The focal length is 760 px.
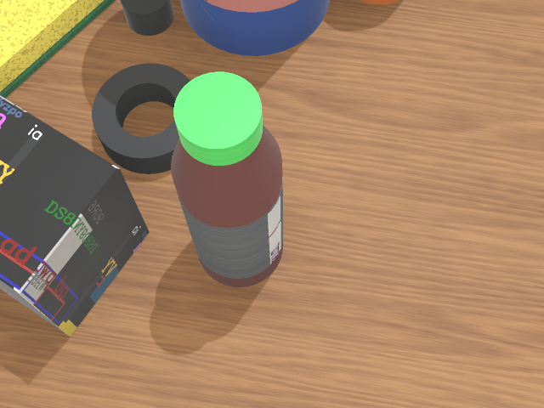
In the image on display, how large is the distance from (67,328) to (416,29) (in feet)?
0.823

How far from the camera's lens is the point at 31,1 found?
16.32 inches

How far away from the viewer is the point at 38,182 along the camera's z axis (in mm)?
316

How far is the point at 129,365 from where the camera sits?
363 mm

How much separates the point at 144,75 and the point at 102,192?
0.354 feet

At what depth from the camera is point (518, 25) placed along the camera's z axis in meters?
0.435

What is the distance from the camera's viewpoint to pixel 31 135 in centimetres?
32.5

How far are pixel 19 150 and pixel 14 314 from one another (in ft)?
0.311

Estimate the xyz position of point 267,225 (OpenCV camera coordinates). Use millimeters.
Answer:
(-2, 9, 316)

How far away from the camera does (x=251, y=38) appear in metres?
0.414

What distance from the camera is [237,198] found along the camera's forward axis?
28.2cm

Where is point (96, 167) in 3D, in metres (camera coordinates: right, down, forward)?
(-0.074, -0.015, 0.319)

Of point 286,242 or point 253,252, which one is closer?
point 253,252

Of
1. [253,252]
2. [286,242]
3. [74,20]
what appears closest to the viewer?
[253,252]

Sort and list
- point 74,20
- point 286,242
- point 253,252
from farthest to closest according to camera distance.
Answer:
point 74,20
point 286,242
point 253,252

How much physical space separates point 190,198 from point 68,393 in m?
0.133

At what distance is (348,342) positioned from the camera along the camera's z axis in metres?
0.366

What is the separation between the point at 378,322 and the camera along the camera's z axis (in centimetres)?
36.9

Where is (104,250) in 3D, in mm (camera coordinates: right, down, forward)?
(-77, 21, 349)

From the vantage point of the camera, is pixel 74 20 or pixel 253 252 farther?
pixel 74 20

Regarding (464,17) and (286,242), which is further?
(464,17)

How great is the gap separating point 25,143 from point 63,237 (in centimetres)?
4.7

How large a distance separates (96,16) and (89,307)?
174 millimetres
